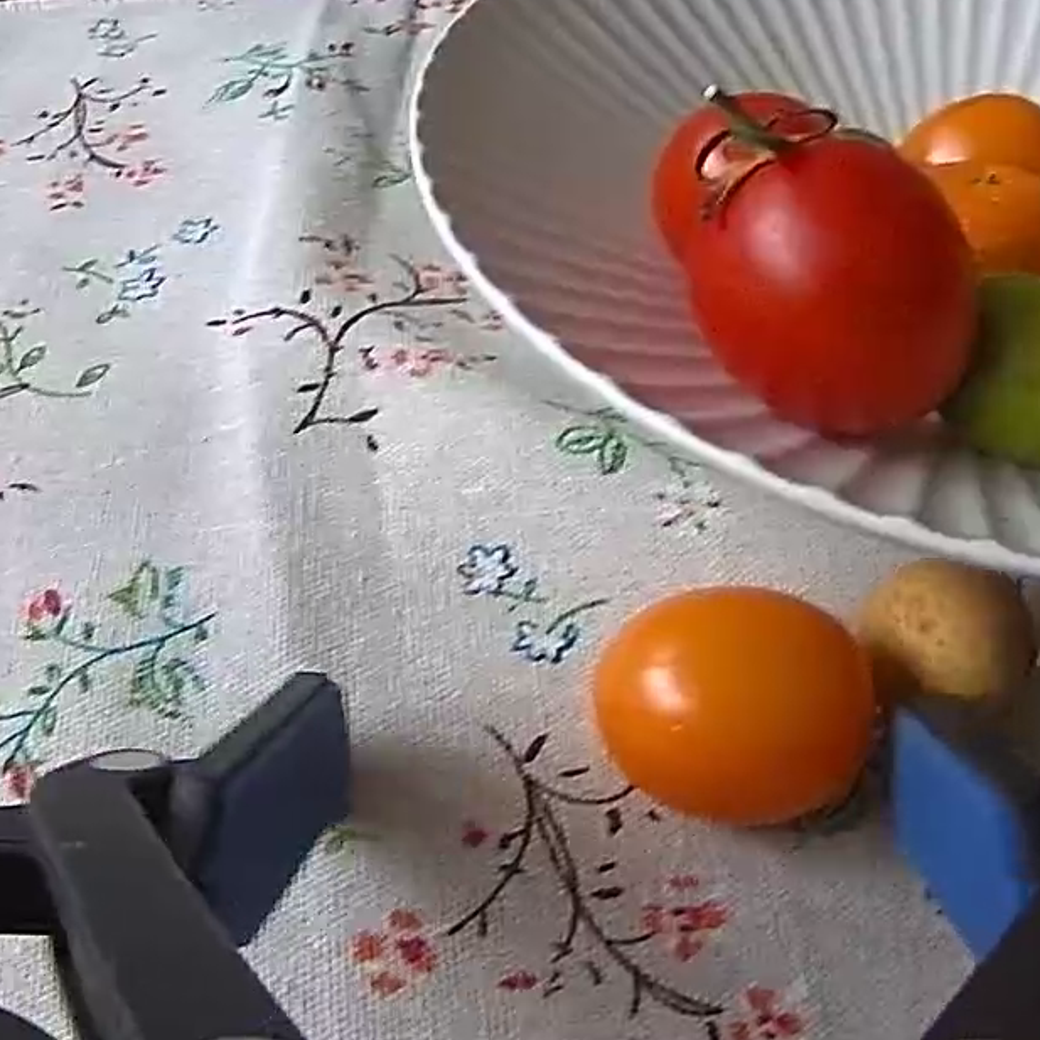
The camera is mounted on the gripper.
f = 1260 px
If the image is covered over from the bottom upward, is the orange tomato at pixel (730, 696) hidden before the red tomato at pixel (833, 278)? yes
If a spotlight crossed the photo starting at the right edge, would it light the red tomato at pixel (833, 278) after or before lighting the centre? before
